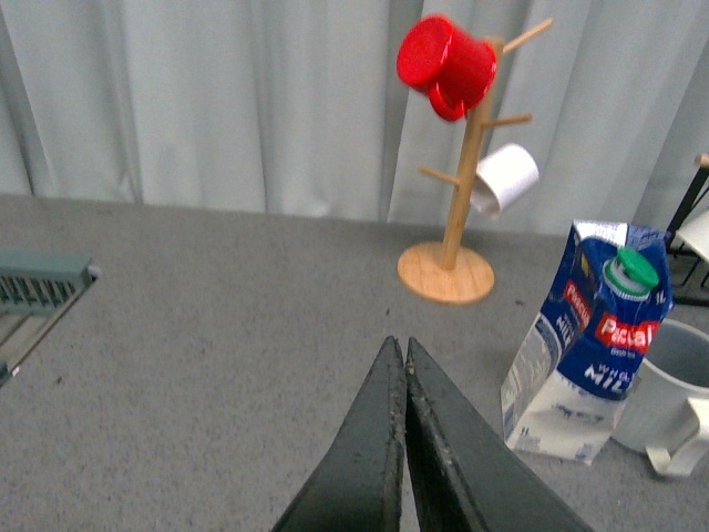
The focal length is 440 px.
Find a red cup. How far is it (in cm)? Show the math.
Position in the image: (444, 63)
Endpoints: (410, 30), (483, 97)
Size in pixels = √((483 - 410)² + (97 - 30)²) = 99 px
Actual size ≈ 9.2 cm
Depth = focal length · actual size / size in pixels = 440 · 9.2 / 99 = 40.9 cm
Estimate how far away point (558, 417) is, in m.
0.345
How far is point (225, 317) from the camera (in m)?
0.509
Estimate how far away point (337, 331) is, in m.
0.501
